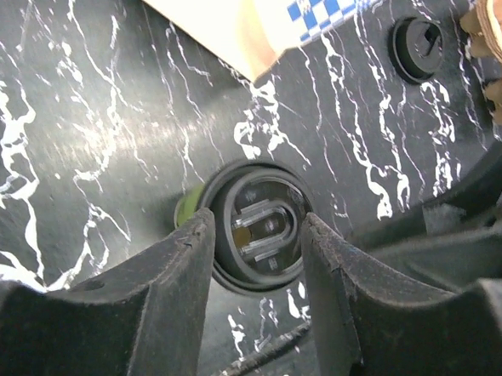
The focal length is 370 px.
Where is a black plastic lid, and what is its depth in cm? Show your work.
Position in the image: (415, 36)
Endpoints: (415, 18), (415, 82)
Span in the image = 82 - 18 = 64 px
Actual span ≈ 7.9 cm
Distance from the camera = focal length · actual span / span in the image = 370 · 7.9 / 64 = 45.7 cm
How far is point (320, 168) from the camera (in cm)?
39.8
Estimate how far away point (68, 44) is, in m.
0.291
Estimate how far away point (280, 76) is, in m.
0.382
